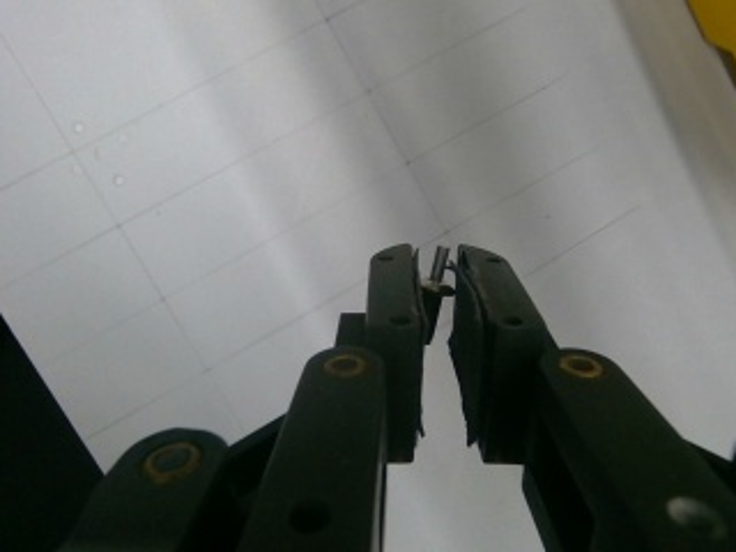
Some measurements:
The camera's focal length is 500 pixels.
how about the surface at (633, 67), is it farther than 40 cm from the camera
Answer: no
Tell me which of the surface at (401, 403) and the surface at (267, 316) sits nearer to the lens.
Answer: the surface at (401, 403)
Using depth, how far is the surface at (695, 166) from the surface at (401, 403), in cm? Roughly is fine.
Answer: roughly 18 cm
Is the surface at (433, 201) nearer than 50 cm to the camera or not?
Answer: yes
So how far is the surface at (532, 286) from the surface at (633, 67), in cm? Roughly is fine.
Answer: roughly 10 cm
